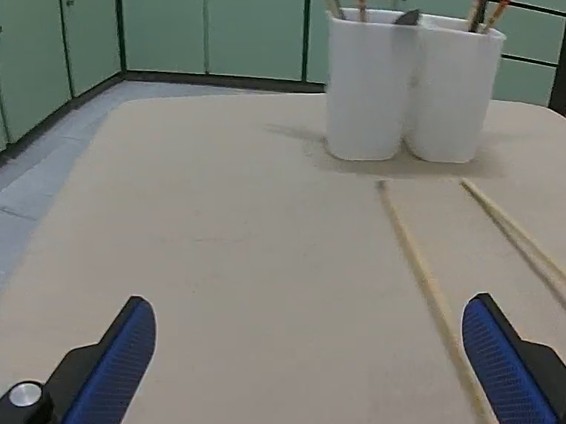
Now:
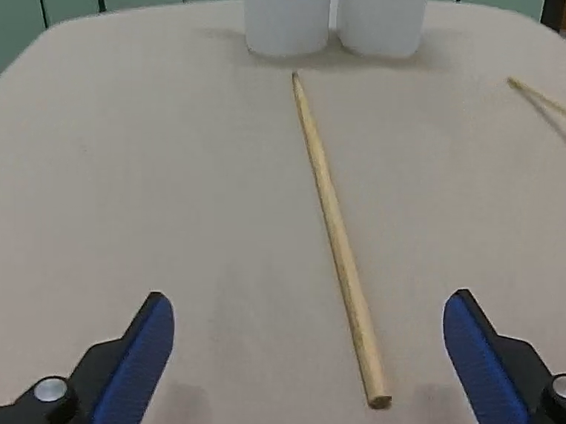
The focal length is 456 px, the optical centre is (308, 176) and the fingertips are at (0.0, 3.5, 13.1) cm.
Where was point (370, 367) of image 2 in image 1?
out of view
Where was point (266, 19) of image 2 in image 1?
[351, 128]
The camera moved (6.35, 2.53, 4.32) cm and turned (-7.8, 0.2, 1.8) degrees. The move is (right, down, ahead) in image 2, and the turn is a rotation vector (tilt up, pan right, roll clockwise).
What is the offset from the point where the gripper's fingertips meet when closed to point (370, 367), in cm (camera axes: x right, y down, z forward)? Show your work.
Match in image 1: out of view, so can't triangulate
Depth by eye ≈ 14.1 cm
Right of the camera ≈ 2.1 cm
Down from the camera ≈ 6.4 cm
Offset = (right, down, depth) − fingertips = (2.1, 6.4, 14.1) − (0.0, 3.5, 13.1) = (2.1, 2.9, 1.0) cm
Between the fingers? no
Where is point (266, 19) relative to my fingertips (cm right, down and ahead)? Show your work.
Match in image 1: (351, 128)
Lens distortion: small
With the camera's turn undone = (351, 128) rotated by (7.8, -0.2, -1.8) degrees = (348, 63)
Disparity in x = 348 − 266 = 82 px
Pixels from centre = 348 − 308 = 40 px
Depth = (focal length × move right − pixels from centre × move ahead) / disparity = (456 × 6.35 − 40 × 4.32) / 82 = (2895.6 − 172.8) / 82 = 2722.8 / 82 = 33.2 cm
Right of the camera ≈ -3.2 cm
Down from the camera ≈ -12.0 cm
Offset = (right, down, depth) − fingertips = (-3.2, -12.0, 33.2) − (0.0, 3.5, 13.1) = (-3.2, -15.5, 20.1) cm
Between the fingers? no
